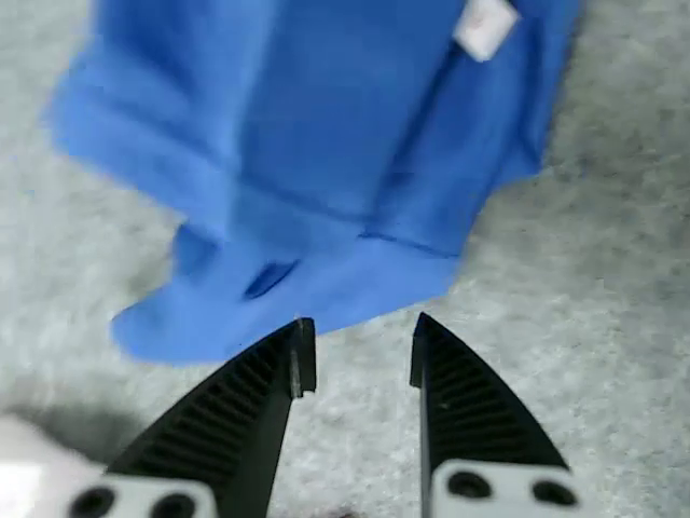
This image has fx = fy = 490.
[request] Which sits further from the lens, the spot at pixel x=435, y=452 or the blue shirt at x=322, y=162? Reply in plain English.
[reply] Between the blue shirt at x=322, y=162 and the spot at pixel x=435, y=452, the object deeper in the scene is the blue shirt at x=322, y=162.
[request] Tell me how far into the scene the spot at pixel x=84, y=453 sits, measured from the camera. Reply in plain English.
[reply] From the lens, the spot at pixel x=84, y=453 is about 26.8 cm away.
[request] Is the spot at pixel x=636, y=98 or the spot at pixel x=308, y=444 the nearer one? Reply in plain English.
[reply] Depth-wise, of the spot at pixel x=636, y=98 and the spot at pixel x=308, y=444, the nearer is the spot at pixel x=636, y=98.
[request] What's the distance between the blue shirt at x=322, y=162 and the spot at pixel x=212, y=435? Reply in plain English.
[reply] Measured in 3D, the distance from the blue shirt at x=322, y=162 to the spot at pixel x=212, y=435 is 11.0 cm.
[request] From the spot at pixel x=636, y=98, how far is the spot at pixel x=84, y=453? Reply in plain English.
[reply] The straight-line distance between the spot at pixel x=636, y=98 and the spot at pixel x=84, y=453 is 30.1 cm.
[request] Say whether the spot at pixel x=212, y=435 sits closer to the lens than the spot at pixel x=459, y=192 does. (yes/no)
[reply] Yes.
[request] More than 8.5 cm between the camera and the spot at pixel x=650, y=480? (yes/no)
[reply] Yes.
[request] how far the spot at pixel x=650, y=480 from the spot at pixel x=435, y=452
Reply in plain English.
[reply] The straight-line distance between the spot at pixel x=650, y=480 and the spot at pixel x=435, y=452 is 16.5 cm.
